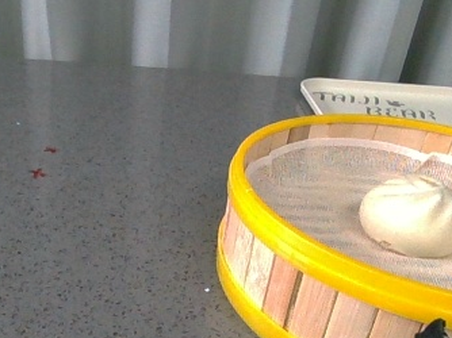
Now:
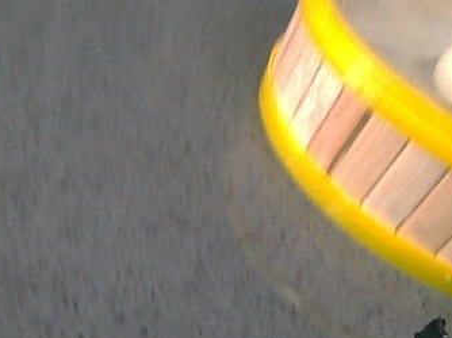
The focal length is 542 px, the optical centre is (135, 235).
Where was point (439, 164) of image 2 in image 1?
[368, 308]
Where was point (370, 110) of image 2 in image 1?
[300, 272]
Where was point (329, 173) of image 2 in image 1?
[286, 327]
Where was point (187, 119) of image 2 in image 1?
[156, 304]
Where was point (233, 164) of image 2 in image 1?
[203, 336]
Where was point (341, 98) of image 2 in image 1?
[275, 265]
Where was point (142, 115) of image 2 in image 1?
[116, 309]
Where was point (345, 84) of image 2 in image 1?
[275, 254]
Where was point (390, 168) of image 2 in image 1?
[331, 316]
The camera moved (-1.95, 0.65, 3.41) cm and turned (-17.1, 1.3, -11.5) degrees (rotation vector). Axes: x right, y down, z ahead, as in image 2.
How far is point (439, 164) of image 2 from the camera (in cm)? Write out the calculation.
In image 1: (368, 308)
Lens distortion: small
Corrected for the turn = (368, 308) rotated by (17.1, -1.3, 11.5) degrees = (349, 190)
Shift in x = 349 - 439 = -90 px
Pixels from centre = 349 - 135 = 214 px
Depth = (focal length * move right - pixels from centre * move ahead) / shift = (542 * (-1.95) - 214 * 3.41) / (-90) = (-1056.9 - 729.74) / (-90) = -1786.64 / (-90) = 19.9 cm
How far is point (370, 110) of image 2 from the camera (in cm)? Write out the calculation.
In image 1: (300, 272)
Lens distortion: small
Corrected for the turn = (300, 272) rotated by (17.1, -1.3, 11.5) degrees = (295, 141)
Shift in x = 295 - 370 = -75 px
Pixels from centre = 295 - 135 = 160 px
Depth = (focal length * move right - pixels from centre * move ahead) / shift = (542 * (-1.95) - 160 * 3.41) / (-75) = (-1056.9 - 545.6) / (-75) = -1602.5 / (-75) = 21.4 cm
